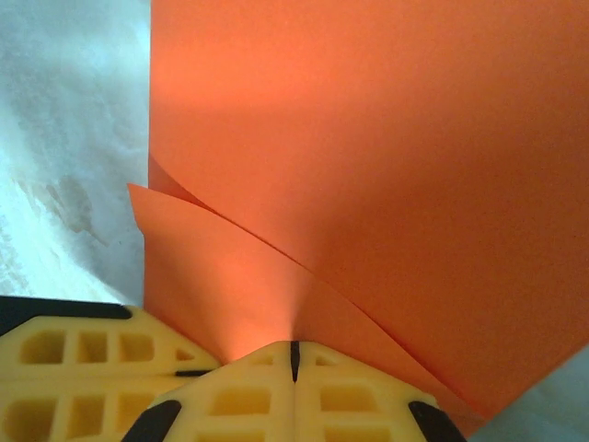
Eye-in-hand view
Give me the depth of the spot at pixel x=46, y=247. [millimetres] 192 mm
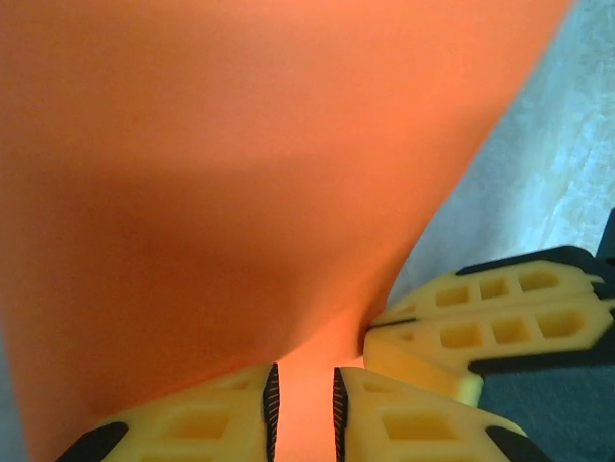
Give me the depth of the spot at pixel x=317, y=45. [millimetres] 96 mm
